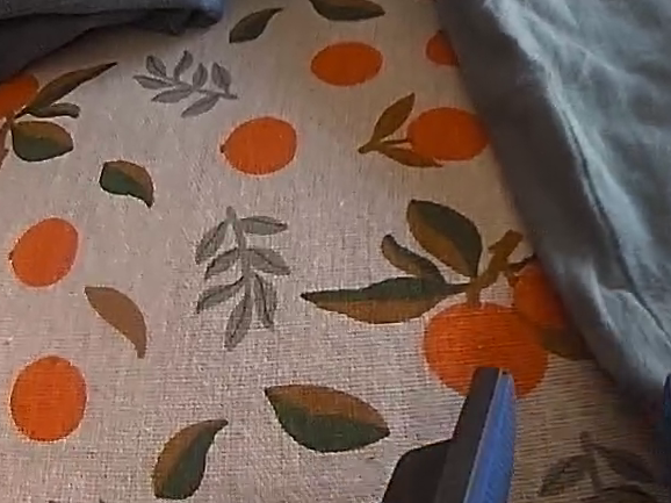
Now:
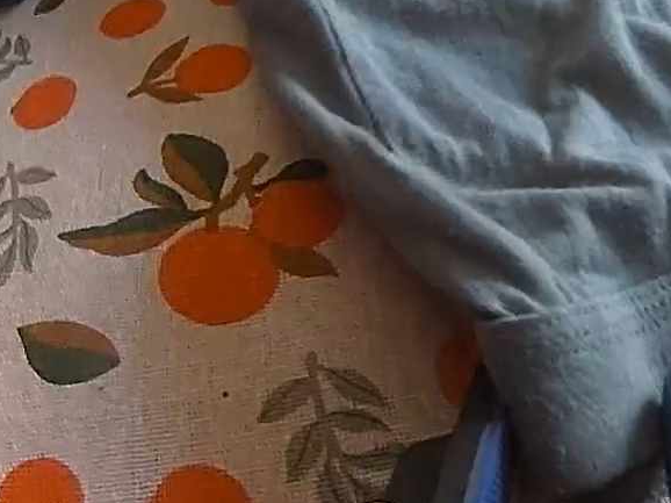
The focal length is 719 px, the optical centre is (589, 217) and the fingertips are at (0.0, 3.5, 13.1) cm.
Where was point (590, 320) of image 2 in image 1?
out of view
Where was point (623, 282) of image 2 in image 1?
out of view
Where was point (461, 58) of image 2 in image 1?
out of view
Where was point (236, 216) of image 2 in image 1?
[496, 294]
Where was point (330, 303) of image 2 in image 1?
[598, 386]
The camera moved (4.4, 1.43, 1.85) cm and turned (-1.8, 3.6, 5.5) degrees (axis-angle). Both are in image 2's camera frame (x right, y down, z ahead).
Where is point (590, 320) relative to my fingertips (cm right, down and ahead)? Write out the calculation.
Same point in image 1: out of view, so can't triangulate
Depth by eye ~ 12.4 cm
Right of the camera = (x - centre x) * depth / focal length = (590 - 589) * 12.4 / 719 = 0.0 cm
Down from the camera = (y - centre y) * depth / focal length = (320 - 217) * 12.4 / 719 = 1.8 cm
From the fingertips = (right, down, depth) - fingertips = (0.0, 1.8, 12.4) - (0.0, 3.5, 13.1) = (0.0, -1.7, -0.7) cm
Between the fingers? no
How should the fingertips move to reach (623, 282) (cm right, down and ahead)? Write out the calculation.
Same point in image 1: out of view, so can't triangulate
Depth by eye ~ 14.2 cm
Right of the camera = (x - centre x) * depth / focal length = (623 - 589) * 14.2 / 719 = 0.7 cm
Down from the camera = (y - centre y) * depth / focal length = (282 - 217) * 14.2 / 719 = 1.3 cm
From the fingertips = (right, down, depth) - fingertips = (0.7, 1.3, 14.2) - (0.0, 3.5, 13.1) = (0.7, -2.2, 1.1) cm
Between the fingers? no
